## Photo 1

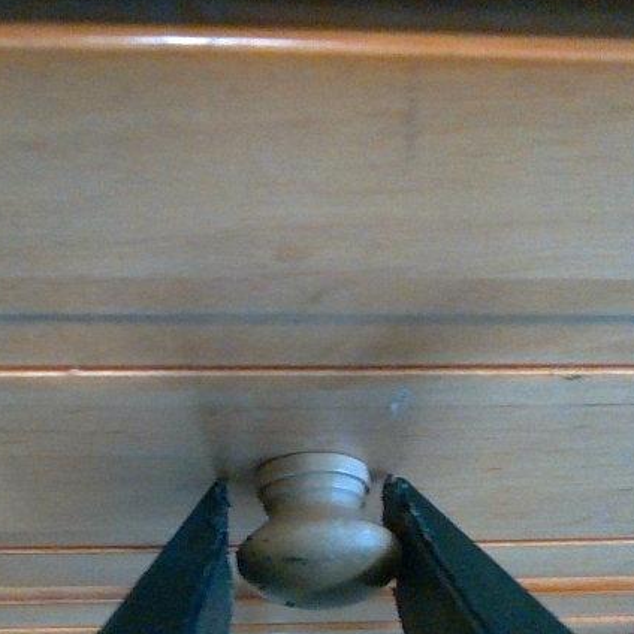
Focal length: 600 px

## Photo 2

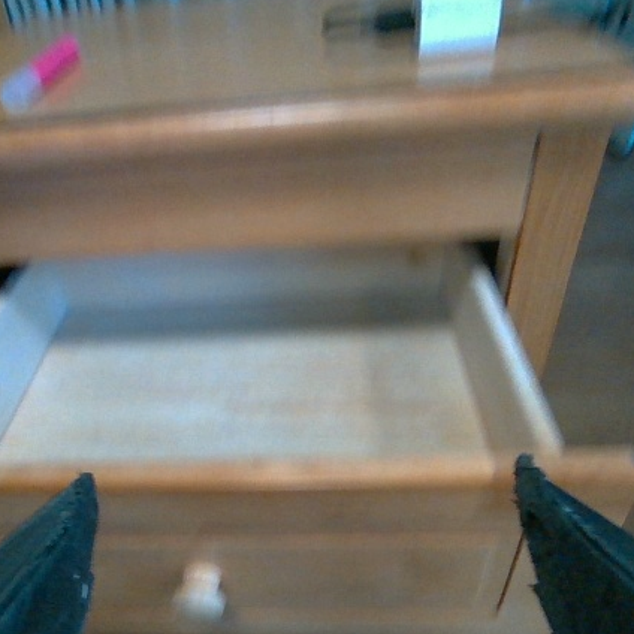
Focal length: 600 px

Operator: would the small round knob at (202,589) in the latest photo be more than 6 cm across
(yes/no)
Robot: no
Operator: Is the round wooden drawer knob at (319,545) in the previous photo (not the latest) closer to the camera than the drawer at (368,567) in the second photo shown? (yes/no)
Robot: yes
